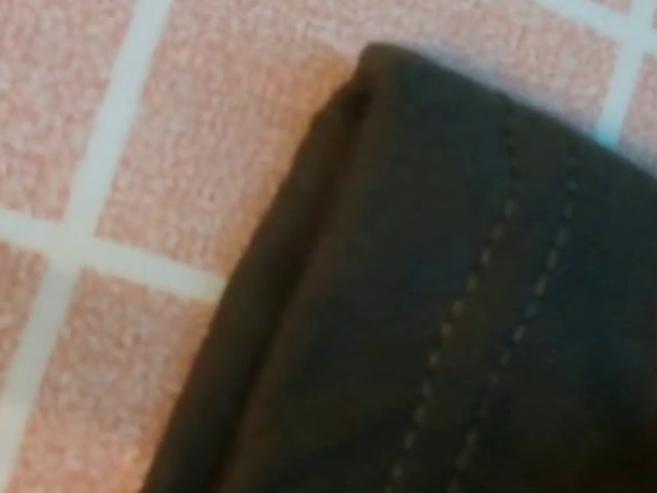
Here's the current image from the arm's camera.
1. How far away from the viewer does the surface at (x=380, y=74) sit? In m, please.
0.110 m
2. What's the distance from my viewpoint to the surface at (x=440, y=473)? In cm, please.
10.7 cm
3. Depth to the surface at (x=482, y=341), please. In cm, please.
11.0 cm
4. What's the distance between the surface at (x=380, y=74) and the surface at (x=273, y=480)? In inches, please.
1.5 in
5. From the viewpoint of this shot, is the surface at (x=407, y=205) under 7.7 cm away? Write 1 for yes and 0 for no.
0
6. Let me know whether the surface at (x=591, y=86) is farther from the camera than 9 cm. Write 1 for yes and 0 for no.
1
